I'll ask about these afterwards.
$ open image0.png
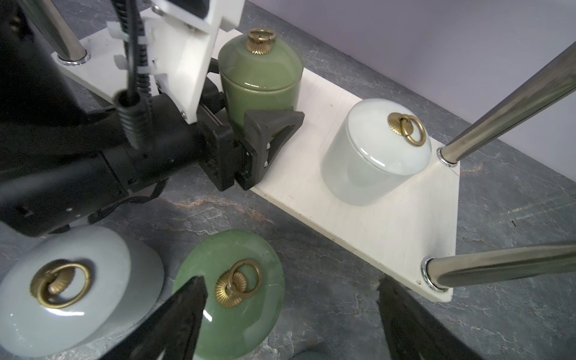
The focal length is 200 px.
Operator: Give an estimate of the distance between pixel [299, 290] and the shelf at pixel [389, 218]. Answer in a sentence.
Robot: The distance is about 127 millimetres.
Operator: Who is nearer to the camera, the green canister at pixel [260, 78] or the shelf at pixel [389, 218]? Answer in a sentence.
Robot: The green canister sits closer.
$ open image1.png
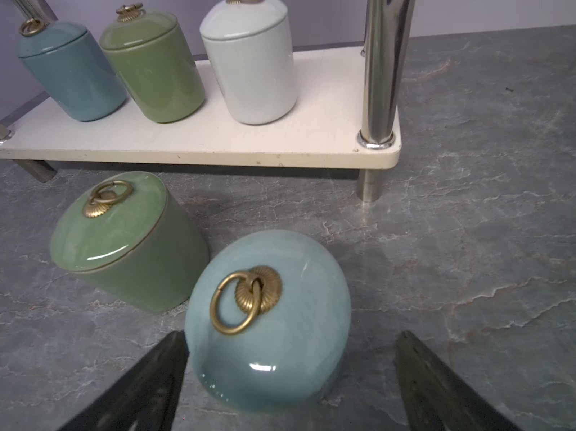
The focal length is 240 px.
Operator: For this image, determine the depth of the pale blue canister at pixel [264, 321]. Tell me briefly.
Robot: 101 millimetres from the camera.
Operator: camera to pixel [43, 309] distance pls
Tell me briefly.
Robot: Maybe 233 millimetres.
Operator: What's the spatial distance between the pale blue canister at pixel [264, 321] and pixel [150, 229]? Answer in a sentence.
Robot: I get 105 millimetres.
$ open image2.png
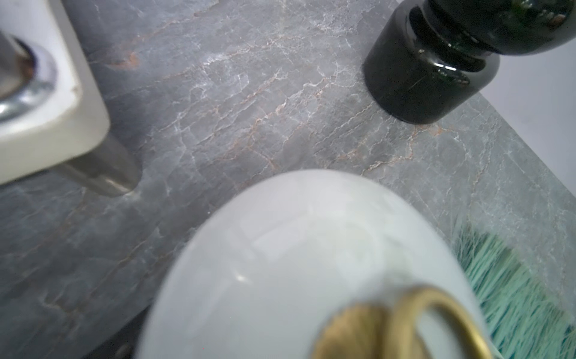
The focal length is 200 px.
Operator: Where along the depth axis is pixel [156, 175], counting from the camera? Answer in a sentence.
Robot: Its depth is about 118 millimetres.
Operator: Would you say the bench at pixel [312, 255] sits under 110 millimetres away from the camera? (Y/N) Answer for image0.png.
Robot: N
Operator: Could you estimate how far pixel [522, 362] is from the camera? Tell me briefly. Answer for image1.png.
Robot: 159 millimetres or so.
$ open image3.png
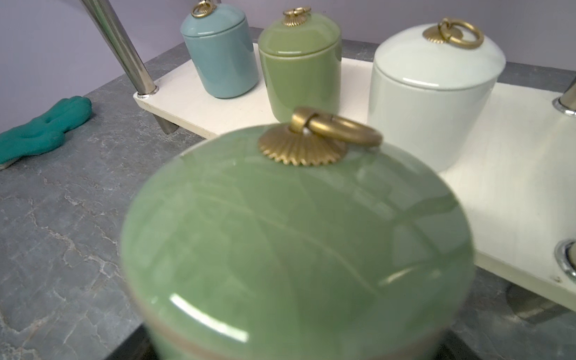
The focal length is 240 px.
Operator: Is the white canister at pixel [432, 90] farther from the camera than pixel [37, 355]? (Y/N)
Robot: N
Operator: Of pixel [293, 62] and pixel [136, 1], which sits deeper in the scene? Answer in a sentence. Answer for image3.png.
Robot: That would be pixel [136, 1].
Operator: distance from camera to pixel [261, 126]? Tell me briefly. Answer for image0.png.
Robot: 149 millimetres.
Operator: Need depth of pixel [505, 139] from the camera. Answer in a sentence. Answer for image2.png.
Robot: Its depth is about 206 millimetres.
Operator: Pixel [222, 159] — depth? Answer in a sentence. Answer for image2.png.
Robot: Its depth is about 131 millimetres.
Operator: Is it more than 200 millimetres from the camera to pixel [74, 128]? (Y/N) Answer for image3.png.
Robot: Y
